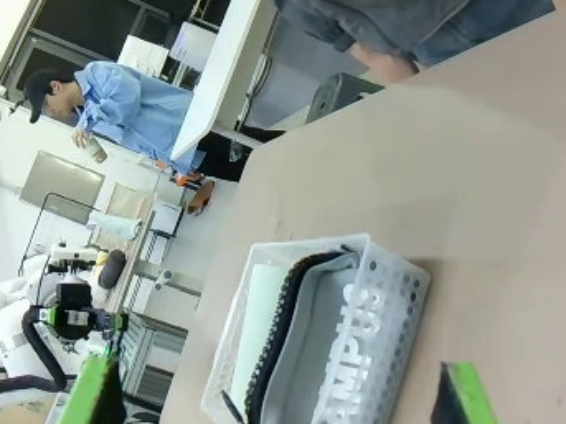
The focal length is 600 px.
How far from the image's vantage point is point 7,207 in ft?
18.960

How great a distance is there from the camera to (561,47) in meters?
0.453

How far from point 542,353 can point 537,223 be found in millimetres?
103

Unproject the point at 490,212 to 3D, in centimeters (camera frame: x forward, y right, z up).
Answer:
(50.1, 18.0, -0.1)

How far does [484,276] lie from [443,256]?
0.237ft

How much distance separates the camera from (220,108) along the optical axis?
2541 mm

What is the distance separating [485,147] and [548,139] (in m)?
0.090

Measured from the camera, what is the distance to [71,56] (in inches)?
241.45

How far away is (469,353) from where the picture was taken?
1.507 feet

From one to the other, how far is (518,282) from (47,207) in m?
6.059

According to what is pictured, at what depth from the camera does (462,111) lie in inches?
22.97

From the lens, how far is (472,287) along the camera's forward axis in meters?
0.492

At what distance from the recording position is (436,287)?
535mm

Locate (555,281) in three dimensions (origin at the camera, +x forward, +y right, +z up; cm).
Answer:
(39.4, 19.2, -4.9)

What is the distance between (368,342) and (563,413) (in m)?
0.170

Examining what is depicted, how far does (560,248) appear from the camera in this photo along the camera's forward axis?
39.9 centimetres

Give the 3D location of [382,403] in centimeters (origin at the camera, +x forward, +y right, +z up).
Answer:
(47.0, 8.2, -15.5)
